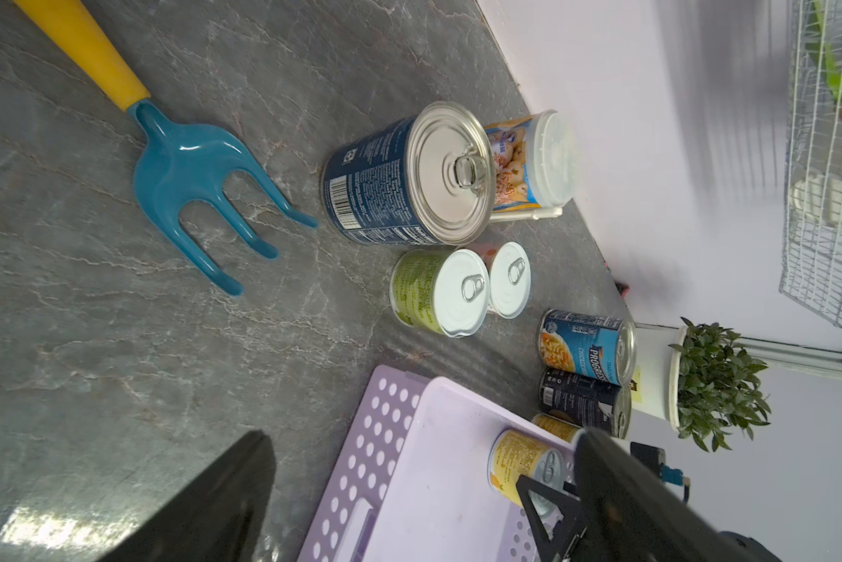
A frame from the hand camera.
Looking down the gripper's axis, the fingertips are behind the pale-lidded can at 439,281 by 18 cm.
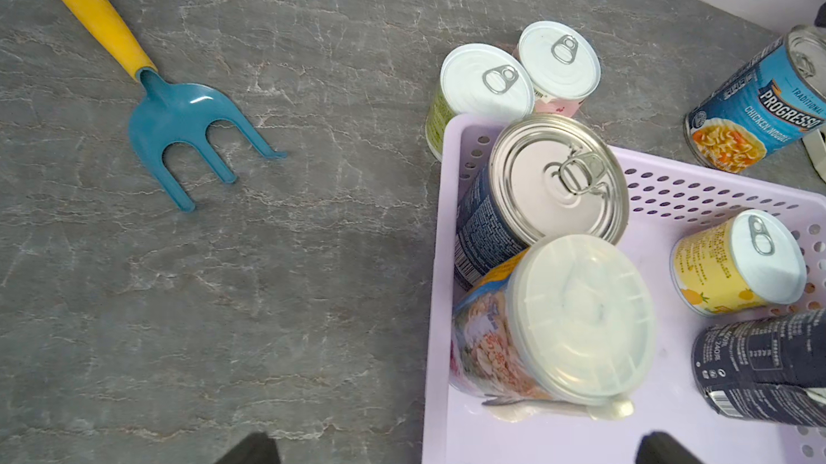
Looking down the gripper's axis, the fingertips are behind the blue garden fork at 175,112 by 22 cm.
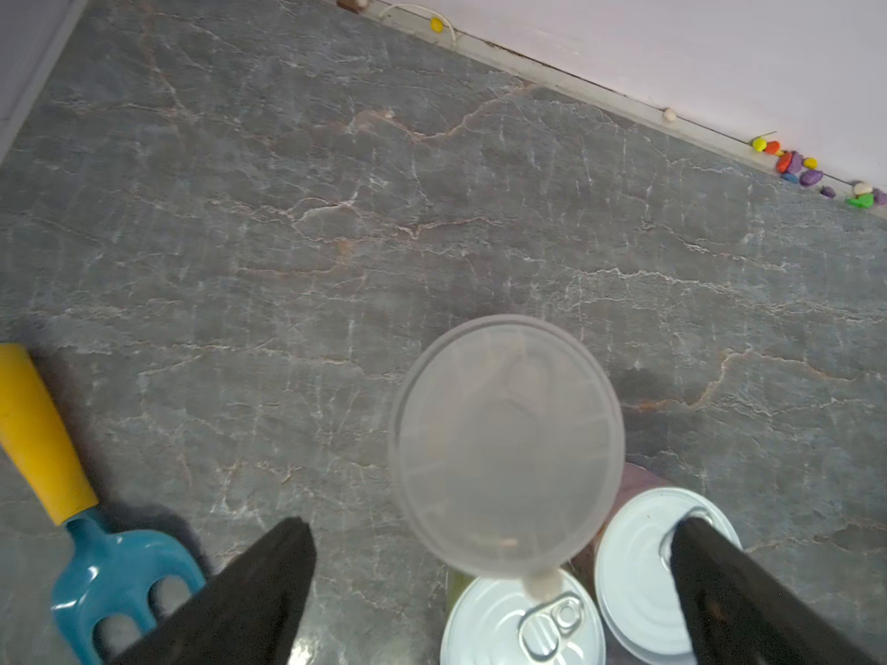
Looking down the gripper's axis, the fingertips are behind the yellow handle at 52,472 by 9 cm.
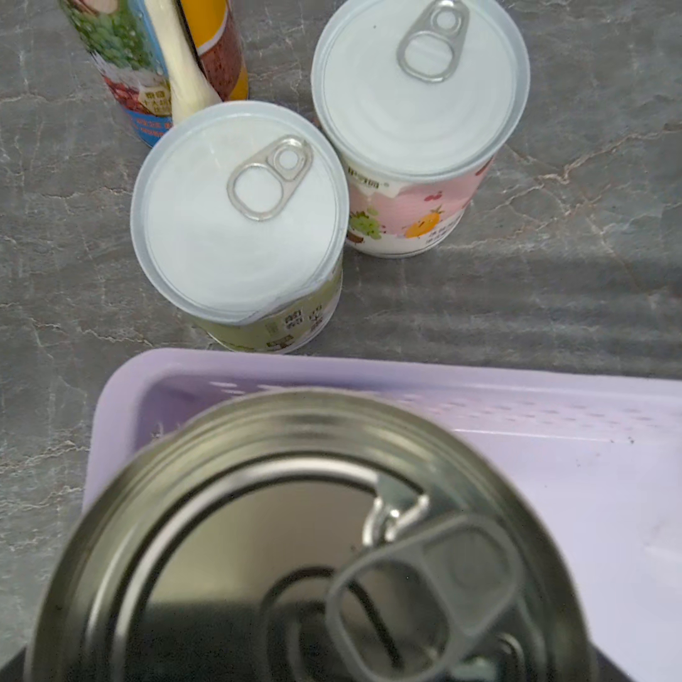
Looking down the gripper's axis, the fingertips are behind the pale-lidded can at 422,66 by 12 cm.
